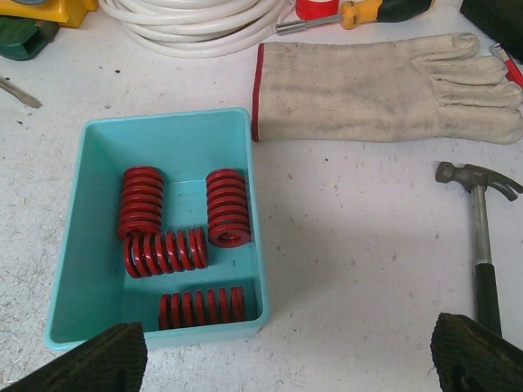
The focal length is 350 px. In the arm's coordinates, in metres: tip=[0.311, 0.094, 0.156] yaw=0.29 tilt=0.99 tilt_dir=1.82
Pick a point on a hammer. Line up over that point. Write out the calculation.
Hammer: at (479, 234)
Where the gripper would land: (273, 381)
Error right in the image: about 0.154 m
Error up in the image: about 0.099 m
Image right, in the arm's axes = (cos(yaw), sin(yaw)) = (cos(0.29), sin(0.29)) = (0.958, 0.286)
Image up, in the arm's axes = (-sin(yaw), cos(yaw)) = (-0.286, 0.958)
Move = error right * image right + error up * image up = 0.154 * (0.958, 0.286) + 0.099 * (-0.286, 0.958) = (0.119, 0.139) m
Target = tip + move = (0.311, 0.094) + (0.119, 0.139) = (0.430, 0.233) m
Distance to move = sqrt(0.119^2 + 0.139^2) = 0.183 m
Lined up to begin with (within 0.02 m)? 0.183 >= 0.02, so no
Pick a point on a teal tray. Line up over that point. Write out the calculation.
Teal tray: at (92, 216)
Where the gripper would land: (273, 381)
Error right in the image: about -0.114 m
Error up in the image: about 0.087 m
Image right, in the arm's axes = (cos(yaw), sin(yaw)) = (cos(0.29), sin(0.29)) = (0.958, 0.286)
Image up, in the arm's axes = (-sin(yaw), cos(yaw)) = (-0.286, 0.958)
Move = error right * image right + error up * image up = -0.114 * (0.958, 0.286) + 0.087 * (-0.286, 0.958) = (-0.134, 0.051) m
Target = tip + move = (0.311, 0.094) + (-0.134, 0.051) = (0.177, 0.145) m
Distance to move = sqrt((-0.134)^2 + 0.051^2) = 0.143 m
Lined up to begin with (within 0.02 m)? 0.143 >= 0.02, so no
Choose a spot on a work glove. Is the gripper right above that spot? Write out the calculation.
Work glove: at (389, 91)
Where the gripper would land: (273, 381)
Error right in the image: about 0.102 m
Error up in the image: about 0.233 m
Image right, in the arm's axes = (cos(yaw), sin(yaw)) = (cos(0.29), sin(0.29)) = (0.958, 0.286)
Image up, in the arm's axes = (-sin(yaw), cos(yaw)) = (-0.286, 0.958)
Move = error right * image right + error up * image up = 0.102 * (0.958, 0.286) + 0.233 * (-0.286, 0.958) = (0.031, 0.252) m
Target = tip + move = (0.311, 0.094) + (0.031, 0.252) = (0.342, 0.346) m
Distance to move = sqrt(0.031^2 + 0.252^2) = 0.254 m
Lined up (within 0.02 m)? 0.254 >= 0.02, so no
